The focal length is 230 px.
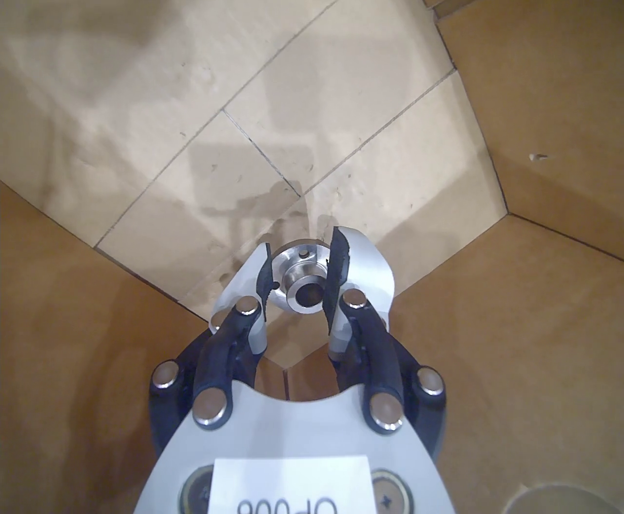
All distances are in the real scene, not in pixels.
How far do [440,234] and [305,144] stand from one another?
119mm

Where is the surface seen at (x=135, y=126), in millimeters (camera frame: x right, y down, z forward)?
(-83, -61, 112)

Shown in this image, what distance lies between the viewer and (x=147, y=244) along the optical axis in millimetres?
140

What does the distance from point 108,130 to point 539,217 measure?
251 mm

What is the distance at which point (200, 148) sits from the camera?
0.399ft

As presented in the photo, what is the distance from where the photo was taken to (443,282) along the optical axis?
0.17m

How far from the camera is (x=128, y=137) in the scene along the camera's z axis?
11.3 centimetres

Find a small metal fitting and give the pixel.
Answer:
(293,281)

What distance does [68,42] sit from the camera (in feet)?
0.30

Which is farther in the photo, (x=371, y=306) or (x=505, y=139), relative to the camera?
(x=505, y=139)

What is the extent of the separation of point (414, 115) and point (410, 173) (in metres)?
0.03

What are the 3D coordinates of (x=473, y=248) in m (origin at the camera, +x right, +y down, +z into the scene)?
(0.126, 0.000, 0.167)

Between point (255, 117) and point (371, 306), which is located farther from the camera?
point (255, 117)

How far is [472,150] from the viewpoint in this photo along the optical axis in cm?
14.4

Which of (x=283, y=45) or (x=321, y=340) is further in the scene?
(x=321, y=340)

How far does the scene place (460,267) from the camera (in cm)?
16.6

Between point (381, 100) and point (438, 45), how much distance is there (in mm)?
41

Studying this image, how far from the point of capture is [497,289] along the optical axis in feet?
0.45
